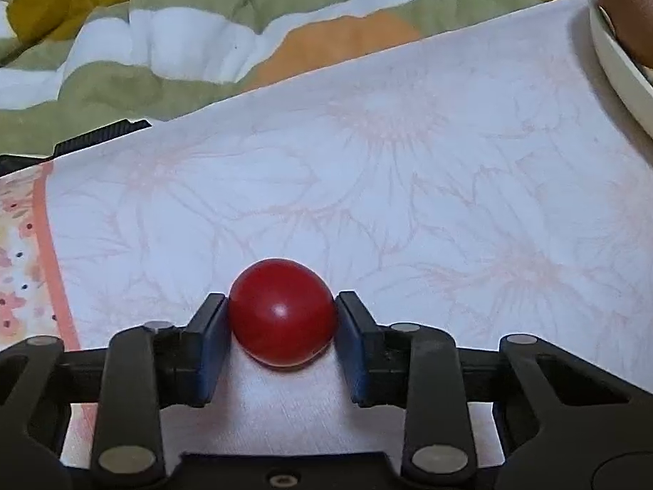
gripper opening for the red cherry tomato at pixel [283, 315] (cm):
3.2
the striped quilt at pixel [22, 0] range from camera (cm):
51.2
